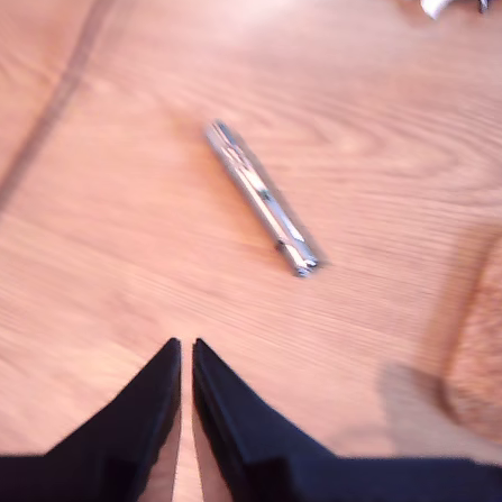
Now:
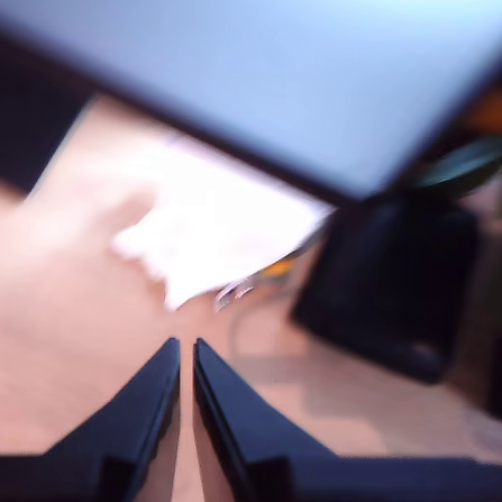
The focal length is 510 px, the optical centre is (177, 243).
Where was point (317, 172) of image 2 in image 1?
out of view
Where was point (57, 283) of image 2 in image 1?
[305, 18]
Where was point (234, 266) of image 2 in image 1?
out of view
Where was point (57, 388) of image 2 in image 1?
[310, 98]
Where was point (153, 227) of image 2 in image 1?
out of view
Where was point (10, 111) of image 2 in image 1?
out of view
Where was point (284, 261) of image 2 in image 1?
out of view
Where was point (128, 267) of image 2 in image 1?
out of view
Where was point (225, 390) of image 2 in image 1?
on the gripper
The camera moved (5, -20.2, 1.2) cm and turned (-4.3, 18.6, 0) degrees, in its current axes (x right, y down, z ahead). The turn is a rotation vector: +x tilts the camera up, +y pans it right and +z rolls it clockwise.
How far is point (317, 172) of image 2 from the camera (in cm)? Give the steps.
In image 1: out of view, so can't triangulate
Depth by eye ≈ 21.1 cm
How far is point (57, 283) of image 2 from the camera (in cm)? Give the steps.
In image 1: (305, 18)
Lens distortion: small
With the camera's turn undone = (305, 18) rotated by (4.3, -18.6, 0) degrees = (138, -22)
Parallax in y = -22 - 283 = -305 px
Pixels from centre = -22 - 243 = -265 px
Depth = (focal length * move down - pixels from centre * move ahead) / parallax = (510 * (-20.2) - (-265) * 1.2) / (-305) = (-10302 - (-318)) / (-305) = -9984 / (-305) = 32.7 cm
